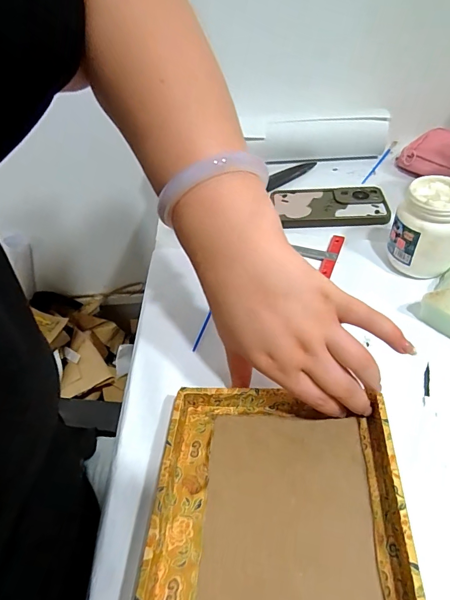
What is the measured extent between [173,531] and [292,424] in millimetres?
120

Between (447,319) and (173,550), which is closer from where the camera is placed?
(173,550)

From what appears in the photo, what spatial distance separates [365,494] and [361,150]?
0.54 m

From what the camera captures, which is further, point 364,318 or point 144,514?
point 144,514

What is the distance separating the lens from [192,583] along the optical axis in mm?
237

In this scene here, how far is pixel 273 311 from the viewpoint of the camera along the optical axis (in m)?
0.25

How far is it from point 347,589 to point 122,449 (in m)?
0.20

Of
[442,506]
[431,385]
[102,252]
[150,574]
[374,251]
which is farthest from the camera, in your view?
[102,252]

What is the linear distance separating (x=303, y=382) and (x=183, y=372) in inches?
5.44

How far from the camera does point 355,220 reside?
1.622 feet

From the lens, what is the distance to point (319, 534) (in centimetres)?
24.5

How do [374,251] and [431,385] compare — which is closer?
[431,385]

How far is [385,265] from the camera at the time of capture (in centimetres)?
43.1

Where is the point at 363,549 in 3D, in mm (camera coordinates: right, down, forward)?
(94, 170, 233)

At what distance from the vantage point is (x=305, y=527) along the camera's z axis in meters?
0.25

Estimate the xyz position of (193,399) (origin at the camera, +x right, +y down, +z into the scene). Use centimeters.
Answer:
(-2.5, 8.6, 31.7)

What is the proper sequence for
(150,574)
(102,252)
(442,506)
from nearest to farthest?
(150,574) → (442,506) → (102,252)

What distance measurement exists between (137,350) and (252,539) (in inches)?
8.09

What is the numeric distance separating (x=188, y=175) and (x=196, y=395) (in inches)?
6.80

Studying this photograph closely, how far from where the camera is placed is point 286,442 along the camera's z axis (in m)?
0.30

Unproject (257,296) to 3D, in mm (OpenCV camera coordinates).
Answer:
(23, -1, 251)

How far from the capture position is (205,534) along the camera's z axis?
0.26 m

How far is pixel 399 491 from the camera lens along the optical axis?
0.777 ft
